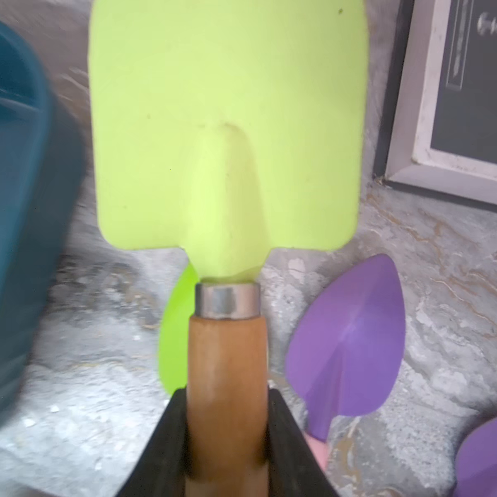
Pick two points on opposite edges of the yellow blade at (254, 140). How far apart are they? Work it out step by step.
Real span ≈ 7.3 cm
Edges: (93, 140), (361, 140)
Span in pixels = 361 - 93 = 268 px
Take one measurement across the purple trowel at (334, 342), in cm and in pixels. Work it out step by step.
Real span ≈ 7.5 cm
Edges: (304, 314), (389, 393)
Span in pixels = √((389 - 304)² + (393 - 314)²) = 116 px
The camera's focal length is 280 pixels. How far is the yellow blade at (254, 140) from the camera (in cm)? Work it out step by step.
Depth = focal length × real span / span in pixels = 280 × 7.3 / 268 = 7.6 cm
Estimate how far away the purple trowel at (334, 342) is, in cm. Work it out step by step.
Depth = focal length × real span / span in pixels = 280 × 7.5 / 116 = 18.1 cm
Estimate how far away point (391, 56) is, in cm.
20.7
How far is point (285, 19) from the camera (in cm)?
7.2
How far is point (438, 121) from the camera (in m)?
0.159
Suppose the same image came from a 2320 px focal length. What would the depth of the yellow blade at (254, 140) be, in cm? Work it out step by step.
Depth = focal length × real span / span in pixels = 2320 × 7.3 / 268 = 63.2 cm
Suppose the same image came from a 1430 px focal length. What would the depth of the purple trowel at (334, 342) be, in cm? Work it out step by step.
Depth = focal length × real span / span in pixels = 1430 × 7.5 / 116 = 92.5 cm
